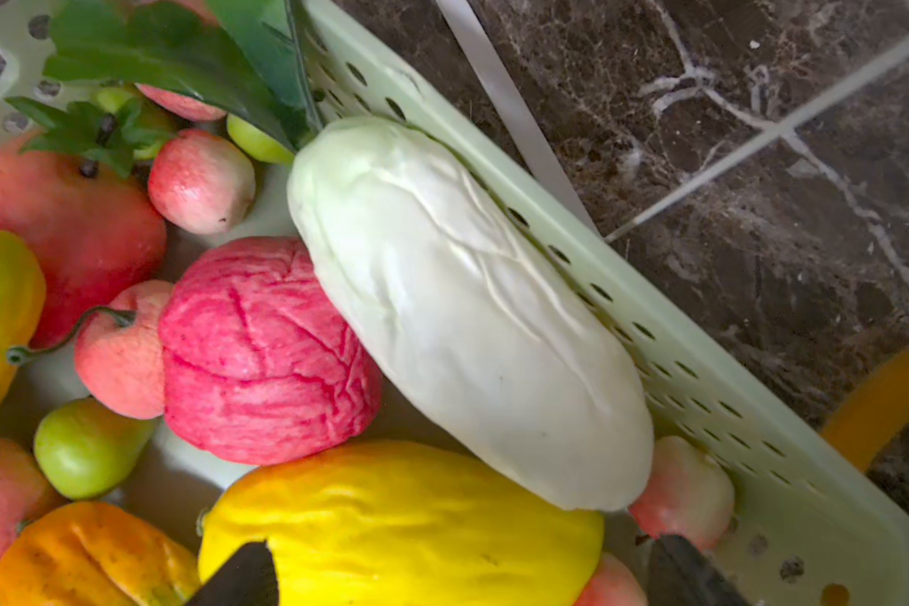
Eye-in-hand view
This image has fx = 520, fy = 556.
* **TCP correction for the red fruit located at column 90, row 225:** Left 11.6cm and up 2.6cm
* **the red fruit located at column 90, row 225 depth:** 16.4cm
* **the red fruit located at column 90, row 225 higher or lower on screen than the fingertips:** Higher
